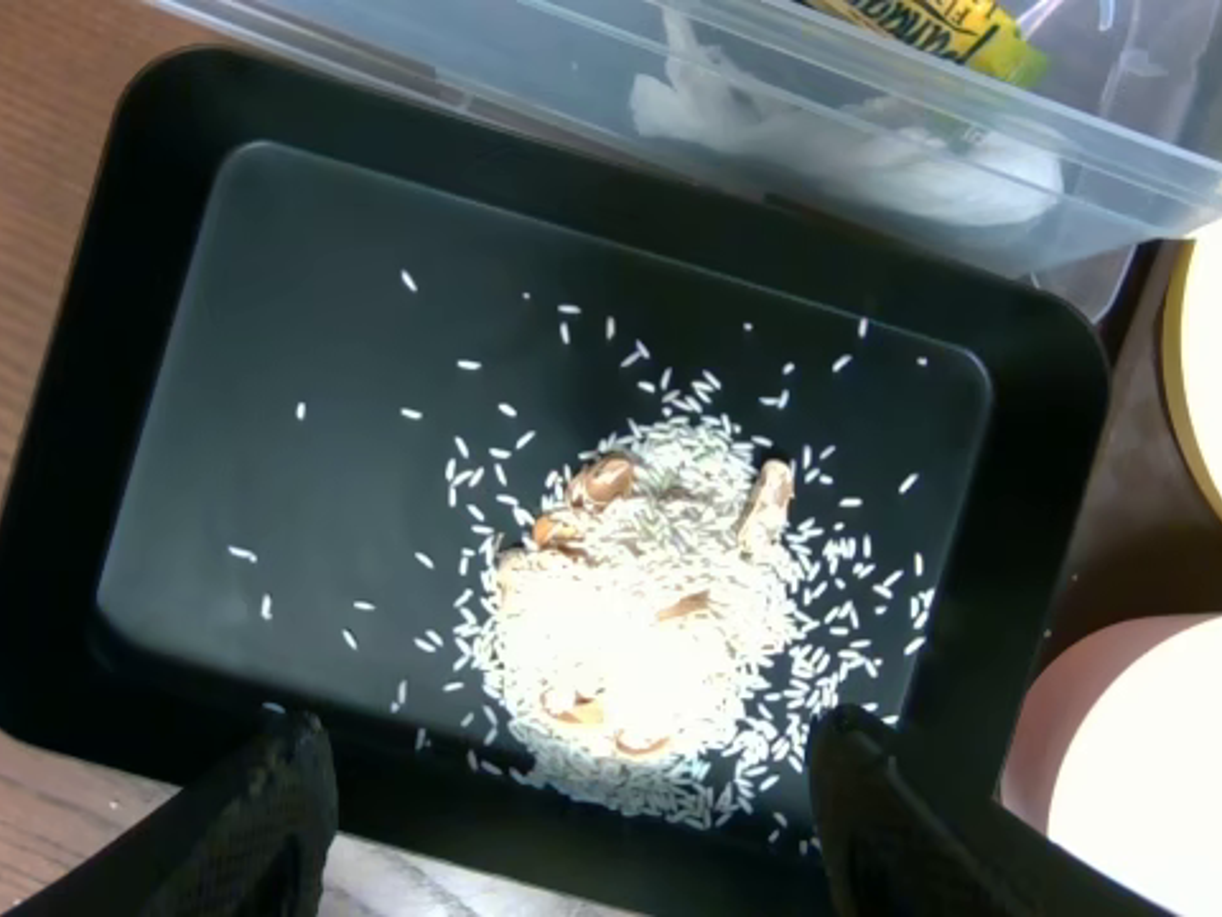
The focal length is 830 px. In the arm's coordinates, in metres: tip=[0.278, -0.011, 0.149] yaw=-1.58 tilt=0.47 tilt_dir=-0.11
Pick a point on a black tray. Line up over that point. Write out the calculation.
Black tray: pixel (288, 189)
Going straight down, the gripper lands at: (533, 580)
Gap right in the picture ≈ -0.075 m
Gap up in the picture ≈ 0.115 m
Picture right, in the arm's axes = (cos(yaw), sin(yaw)) = (cos(-1.58), sin(-1.58)) = (-0.009, -1.000)
Picture up, in the arm's axes = (-sin(yaw), cos(yaw)) = (1.000, -0.009)
Move = gap right × picture right + gap up × picture up = -0.075 × (-0.009, -1.000) + 0.115 × (1.000, -0.009) = (0.116, 0.074) m
Goal = tip + move = (0.278, -0.011) + (0.116, 0.074) = (0.394, 0.063) m
Length of the move = √(0.116² + 0.074²) = 0.138 m
Lined up to begin with (within 0.02 m)? 0.138 ≥ 0.02, so no
